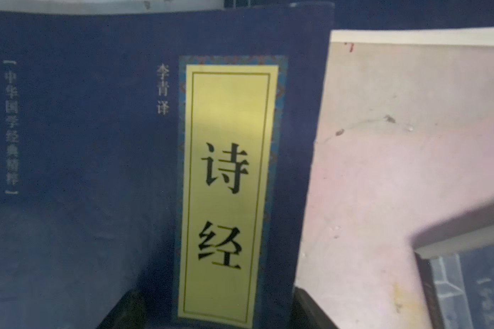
[request] The gripper should point straight at the yellow label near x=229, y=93. How far must it move in each in-plane direction?
A) right 0.005 m and up 0.070 m B) right 0.005 m and down 0.070 m
[reply] A
[request] How far does the book near x=142, y=123 sit from the gripper fingertips?
A) 0.067 m B) 0.043 m
[reply] A
[request] Tool tip moves 0.036 m along its heading. Still short of the yellow label afterwards?
A) No B) Yes
[reply] A
